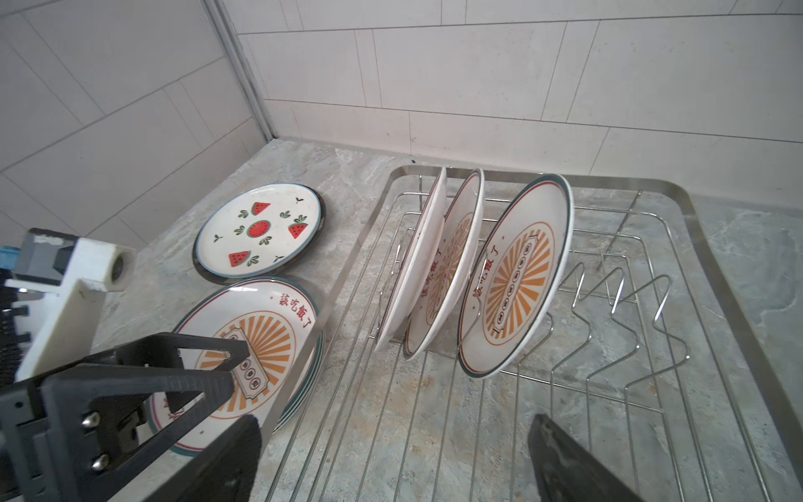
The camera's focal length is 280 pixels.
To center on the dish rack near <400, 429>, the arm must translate right.
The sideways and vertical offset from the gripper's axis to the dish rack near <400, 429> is 0.016 m to the right and 0.177 m down.
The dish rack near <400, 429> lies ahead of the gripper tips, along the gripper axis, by 0.127 m.
